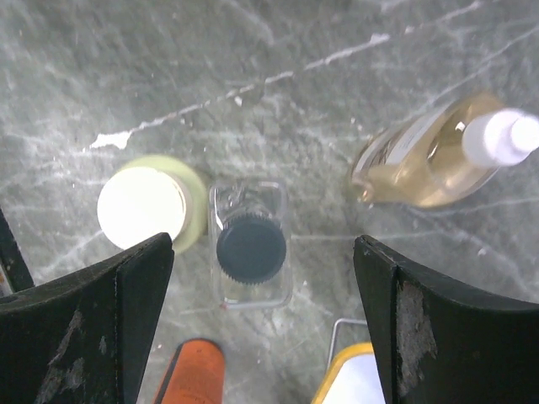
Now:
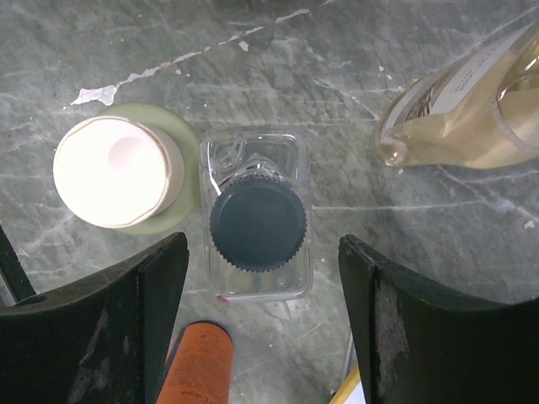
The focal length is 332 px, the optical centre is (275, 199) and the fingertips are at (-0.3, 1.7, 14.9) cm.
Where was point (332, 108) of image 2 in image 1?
[312, 153]
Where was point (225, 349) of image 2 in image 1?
[218, 362]
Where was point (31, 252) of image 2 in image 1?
[45, 276]
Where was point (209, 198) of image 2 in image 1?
[214, 230]
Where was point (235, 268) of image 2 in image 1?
[234, 282]
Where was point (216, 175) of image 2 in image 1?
[221, 213]
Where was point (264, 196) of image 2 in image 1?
[255, 229]
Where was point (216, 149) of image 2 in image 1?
[220, 193]
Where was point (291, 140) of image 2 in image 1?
[276, 187]
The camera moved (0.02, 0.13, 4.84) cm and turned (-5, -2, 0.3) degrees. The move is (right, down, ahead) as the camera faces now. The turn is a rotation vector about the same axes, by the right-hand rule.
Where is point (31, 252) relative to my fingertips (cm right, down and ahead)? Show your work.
Match in image 1: (45, 276)
Lens distortion: small
Without the rotation = (45, 276) rotated by (5, 2, -0.3) degrees = (66, 246)
Disparity in x = 66 - 31 = 35 px
Pixels from centre = 66 - 275 = -209 px
Depth = (focal length * move right - pixels from centre * move ahead) / disparity = (332 * 0.02 - (-209) * 4.84) / 35 = (6.64 - (-1011.56)) / 35 = 1018.2 / 35 = 29.1 cm
Right of the camera ≈ -21.7 cm
Down from the camera ≈ 4.7 cm
Offset = (right, down, depth) - fingertips = (-21.7, 4.7, 29.1) - (-0.3, 1.7, 14.9) = (-21.4, 3.0, 14.2) cm
Is that point where the fingertips would close? no
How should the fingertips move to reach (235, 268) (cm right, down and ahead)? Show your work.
Match in image 1: (234, 282)
Lens distortion: small
Without the rotation = (234, 282) rotated by (5, 2, -0.3) degrees = (247, 252)
Disparity in y = 252 - 268 = -16 px
Pixels from centre = 252 - 199 = 53 px
Depth = (focal length * move down - pixels from centre * move ahead) / disparity = (332 * 0.13 - 53 * 4.84) / (-16) = (43.16 - 256.52) / (-16) = -213.36 / (-16) = 13.3 cm
Right of the camera = (x - centre x) * depth / focal length = (235 - 275) * 13.3 / 332 = -1.6 cm
Down from the camera = (y - centre y) * depth / focal length = (268 - 199) * 13.3 / 332 = 2.8 cm
Offset = (right, down, depth) - fingertips = (-1.6, 2.8, 13.3) - (-0.3, 1.7, 14.9) = (-1.3, 1.1, -1.6) cm
Is that point where the fingertips would close? yes
